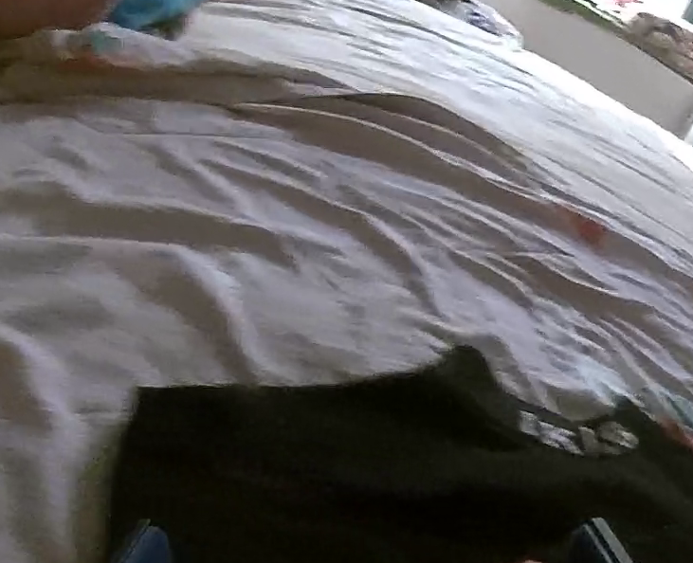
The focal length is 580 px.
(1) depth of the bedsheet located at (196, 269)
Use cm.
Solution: 29.0 centimetres
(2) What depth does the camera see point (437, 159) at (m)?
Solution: 0.490 metres
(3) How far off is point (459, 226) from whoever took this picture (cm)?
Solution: 44.1 centimetres
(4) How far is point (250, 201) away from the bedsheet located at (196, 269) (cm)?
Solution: 8.7 centimetres
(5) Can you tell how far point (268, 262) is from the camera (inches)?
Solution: 12.8 inches
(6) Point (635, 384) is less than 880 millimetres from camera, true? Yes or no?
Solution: yes
